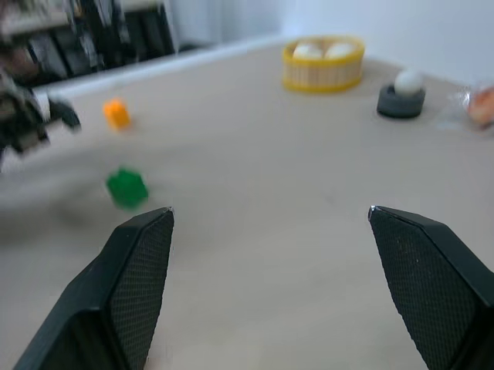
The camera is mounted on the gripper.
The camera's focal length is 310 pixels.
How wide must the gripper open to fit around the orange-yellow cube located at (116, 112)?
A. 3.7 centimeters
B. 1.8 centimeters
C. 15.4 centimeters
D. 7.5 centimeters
A
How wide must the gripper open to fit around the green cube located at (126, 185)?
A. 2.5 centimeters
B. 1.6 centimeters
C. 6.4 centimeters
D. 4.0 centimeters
D
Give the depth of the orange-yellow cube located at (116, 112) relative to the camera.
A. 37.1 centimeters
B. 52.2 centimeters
B
